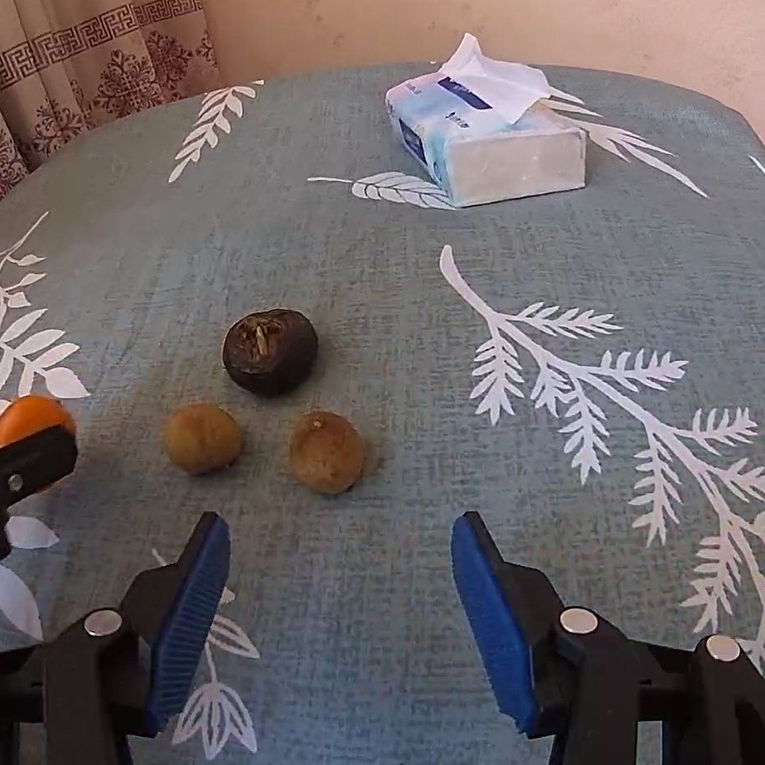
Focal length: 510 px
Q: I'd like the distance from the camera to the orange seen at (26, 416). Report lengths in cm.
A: 16.6cm
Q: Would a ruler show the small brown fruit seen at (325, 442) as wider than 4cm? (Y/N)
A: N
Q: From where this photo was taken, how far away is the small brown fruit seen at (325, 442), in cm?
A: 16.4cm
